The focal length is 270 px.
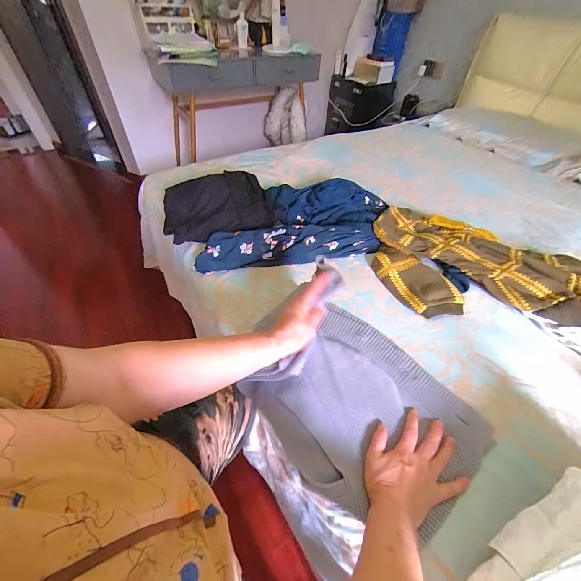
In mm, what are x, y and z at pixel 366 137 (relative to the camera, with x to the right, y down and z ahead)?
(392, -788, 1412)

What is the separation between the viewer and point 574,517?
1.080ft

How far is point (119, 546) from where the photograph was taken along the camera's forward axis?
18.3cm

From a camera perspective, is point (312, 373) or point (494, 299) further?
point (494, 299)

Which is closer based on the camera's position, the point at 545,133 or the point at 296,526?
the point at 296,526

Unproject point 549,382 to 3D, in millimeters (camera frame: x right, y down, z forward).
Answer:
(509, 182, 538)

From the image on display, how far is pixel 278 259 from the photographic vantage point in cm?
72.9

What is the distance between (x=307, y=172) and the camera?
113.4 cm

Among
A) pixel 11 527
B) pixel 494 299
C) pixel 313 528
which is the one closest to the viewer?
pixel 11 527

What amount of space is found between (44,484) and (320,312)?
395mm

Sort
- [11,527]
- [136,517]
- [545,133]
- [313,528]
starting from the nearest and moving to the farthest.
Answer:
[11,527] < [136,517] < [313,528] < [545,133]

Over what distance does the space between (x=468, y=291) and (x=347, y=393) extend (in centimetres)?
43.0

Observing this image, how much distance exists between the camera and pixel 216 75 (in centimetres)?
153.7

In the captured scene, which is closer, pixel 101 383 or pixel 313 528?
pixel 101 383

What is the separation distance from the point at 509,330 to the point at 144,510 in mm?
738

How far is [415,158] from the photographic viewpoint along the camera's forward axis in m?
1.258

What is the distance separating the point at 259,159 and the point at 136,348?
1008mm

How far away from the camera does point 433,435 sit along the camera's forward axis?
45.2 cm

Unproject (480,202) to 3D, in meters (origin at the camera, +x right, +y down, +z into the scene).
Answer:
(0.707, -0.327, 1.021)

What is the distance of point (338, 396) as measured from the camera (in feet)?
1.608

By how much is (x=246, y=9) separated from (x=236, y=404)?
2.794m

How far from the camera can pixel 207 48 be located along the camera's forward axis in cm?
136.0

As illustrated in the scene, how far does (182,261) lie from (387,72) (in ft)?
7.939
